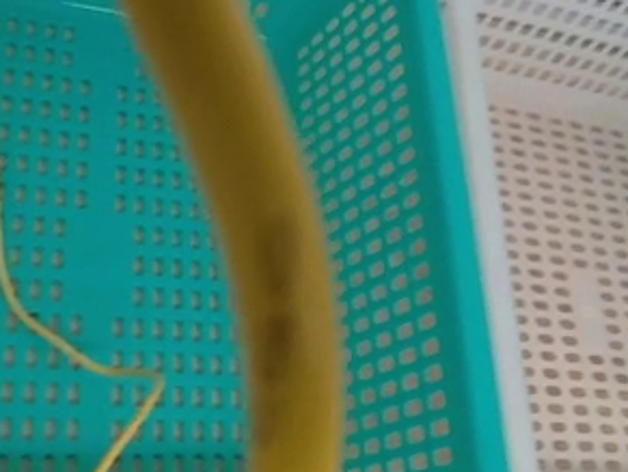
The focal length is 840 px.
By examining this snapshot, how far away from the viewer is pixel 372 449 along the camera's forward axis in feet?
1.156

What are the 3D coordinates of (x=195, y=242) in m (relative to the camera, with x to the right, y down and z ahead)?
(-0.057, 0.003, 0.403)

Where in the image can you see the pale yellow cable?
(255, 283)

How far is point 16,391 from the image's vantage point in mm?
342

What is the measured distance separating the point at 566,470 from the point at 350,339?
5.62 inches

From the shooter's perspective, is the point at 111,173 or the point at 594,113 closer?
the point at 111,173

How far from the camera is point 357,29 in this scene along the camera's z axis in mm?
411

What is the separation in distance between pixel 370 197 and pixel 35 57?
0.576ft

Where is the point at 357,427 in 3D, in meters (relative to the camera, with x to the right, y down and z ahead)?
(0.019, 0.083, 0.364)

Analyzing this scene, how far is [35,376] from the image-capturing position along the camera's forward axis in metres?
0.347

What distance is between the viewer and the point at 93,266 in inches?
14.78

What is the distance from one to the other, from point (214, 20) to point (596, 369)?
0.450 metres

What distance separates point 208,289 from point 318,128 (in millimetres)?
101

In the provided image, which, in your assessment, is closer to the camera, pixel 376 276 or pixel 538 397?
pixel 376 276

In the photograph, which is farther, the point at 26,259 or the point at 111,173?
the point at 111,173

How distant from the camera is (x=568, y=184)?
0.506 meters

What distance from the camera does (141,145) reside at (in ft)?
1.347

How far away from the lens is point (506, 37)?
485mm
